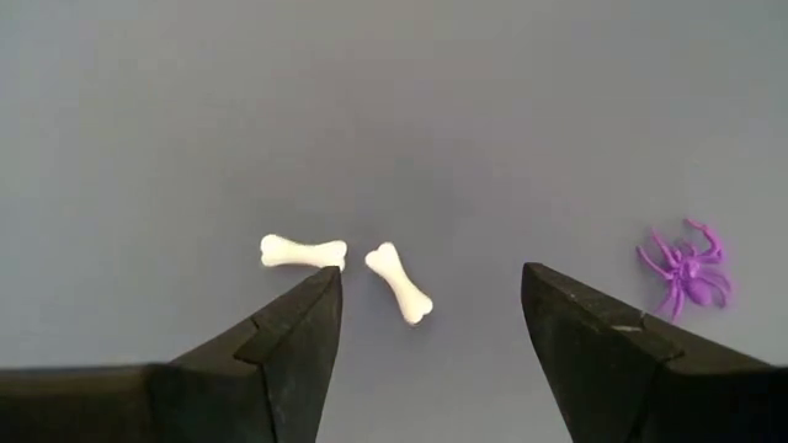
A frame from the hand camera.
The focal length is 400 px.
**Question:** Tell me how much farther the gripper must advance to line up with the purple spider.
**Answer:** around 0.6 inches

**Question:** How far does the arm still need to advance before the fingertips are even with the small white bone at (384, 263)?
**Answer:** around 0.5 inches

**Question:** What two moves in the plane at right angles to the fingers would put the TCP in line with the small white bone at (384, 263)?
**Answer:** 0.5 inches to the left, 0.1 inches up

**Question:** sideways move needed to align with the purple spider?
**Answer:** 3.4 inches to the right

